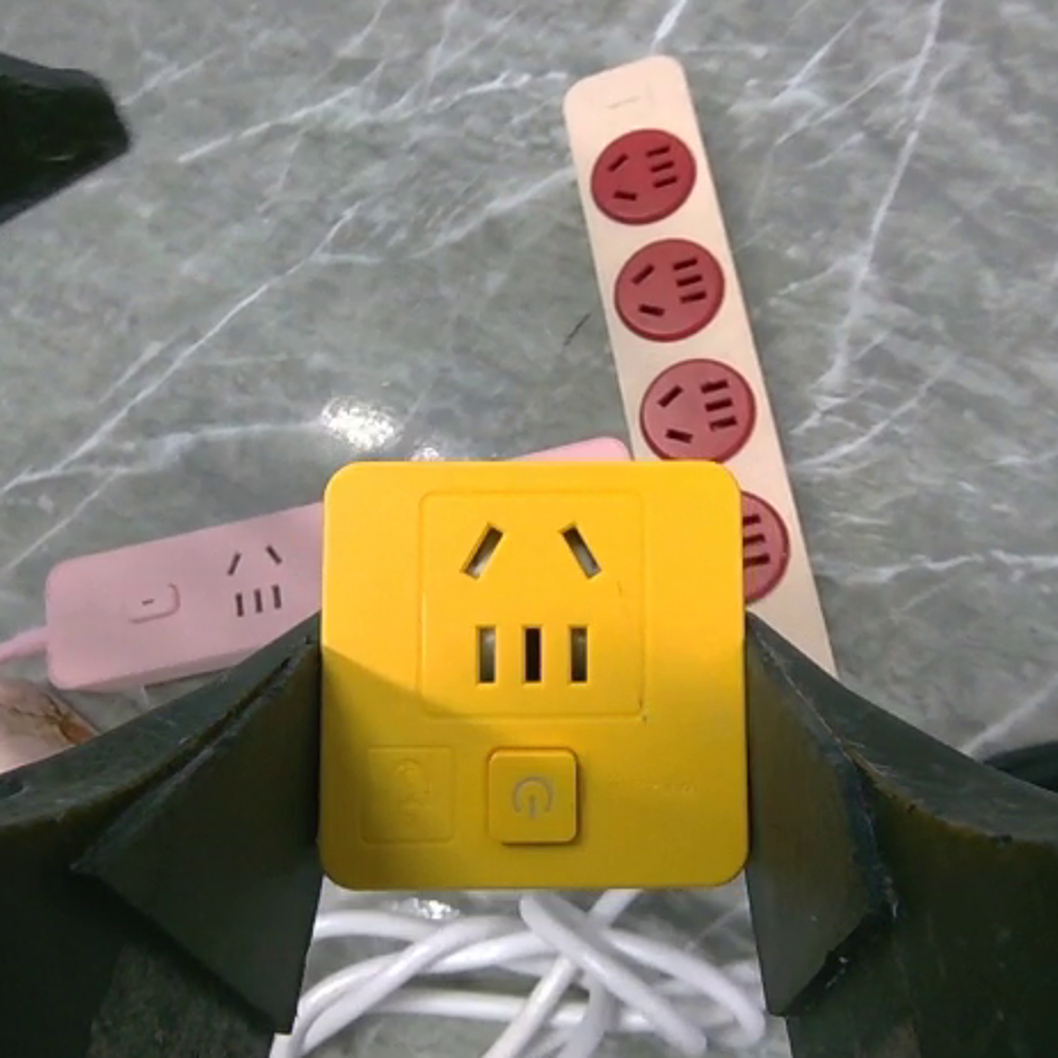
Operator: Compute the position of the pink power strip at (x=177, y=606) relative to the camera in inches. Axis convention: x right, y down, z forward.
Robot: (-5.0, 1.1, 11.5)
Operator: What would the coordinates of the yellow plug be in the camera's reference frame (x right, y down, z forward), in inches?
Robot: (-0.2, 0.5, 4.8)
